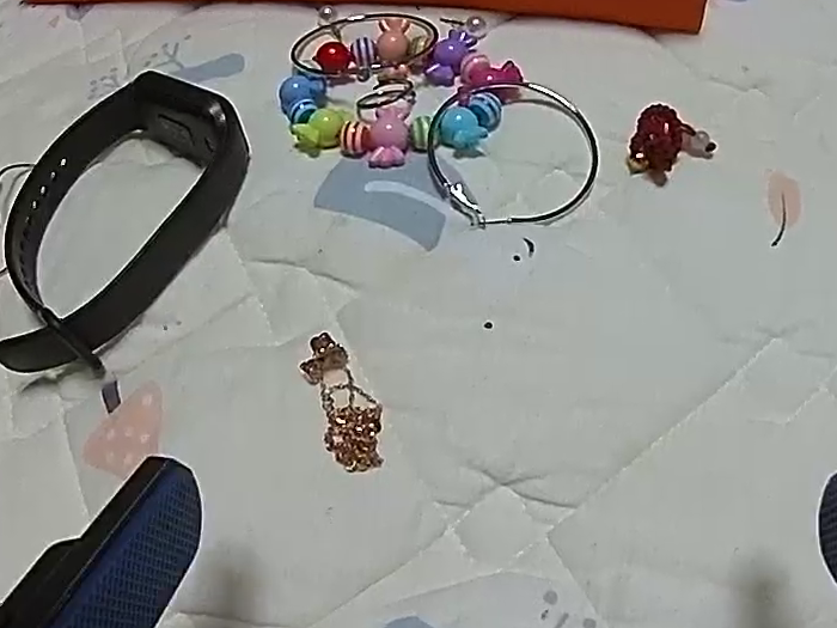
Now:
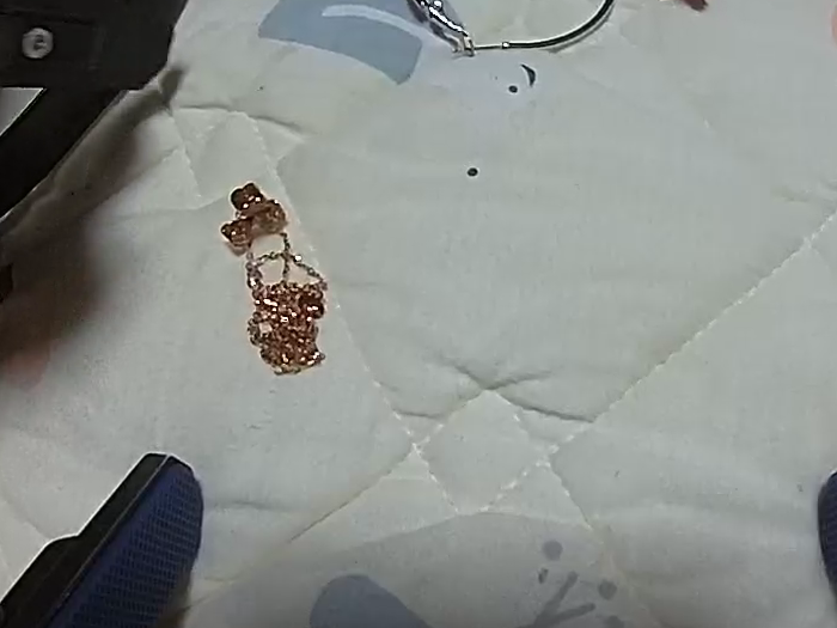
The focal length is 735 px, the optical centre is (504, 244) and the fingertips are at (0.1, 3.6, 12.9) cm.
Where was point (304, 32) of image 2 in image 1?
[352, 205]
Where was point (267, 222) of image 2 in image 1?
[335, 361]
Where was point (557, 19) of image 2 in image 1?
[550, 196]
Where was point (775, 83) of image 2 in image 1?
[719, 246]
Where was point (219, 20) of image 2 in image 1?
[281, 189]
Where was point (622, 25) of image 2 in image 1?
[600, 201]
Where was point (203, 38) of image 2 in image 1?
[269, 204]
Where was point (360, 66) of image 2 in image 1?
[398, 236]
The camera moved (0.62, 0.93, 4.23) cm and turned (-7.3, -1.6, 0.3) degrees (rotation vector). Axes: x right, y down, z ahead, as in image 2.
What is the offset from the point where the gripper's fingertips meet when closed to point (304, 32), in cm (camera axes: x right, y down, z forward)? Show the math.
Same point in image 1: (352, 205)
Lens distortion: too large to triangulate
Depth by eye ≈ 14.2 cm
Right of the camera ≈ -4.1 cm
Down from the camera ≈ -4.3 cm
From the fingertips = (right, down, depth) - fingertips = (-4.1, -4.3, 14.2) - (0.1, 3.6, 12.9) = (-4.2, -7.9, 1.3) cm
Between the fingers? no
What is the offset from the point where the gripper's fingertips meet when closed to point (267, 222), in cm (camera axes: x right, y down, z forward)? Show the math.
Same point in image 1: (335, 361)
Lens distortion: small
Without the rotation = (335, 361) rotated by (7.3, 1.6, -0.3) degrees = (359, 267)
Parallax in x = 359 - 267 = 92 px
Pixels from centre = 359 - 504 = -145 px
Depth = (focal length · move right - pixels from centre · move ahead) / parallax = (735 · 0.62 - (-145) · 4.23) / 92 = (455.7 - (-613.35)) / 92 = 1069.05 / 92 = 11.6 cm
Right of the camera ≈ -3.9 cm
Down from the camera ≈ -0.3 cm
From the fingertips = (right, down, depth) - fingertips = (-3.9, -0.3, 11.6) - (0.1, 3.6, 12.9) = (-4.0, -3.9, -1.3) cm
Between the fingers? no
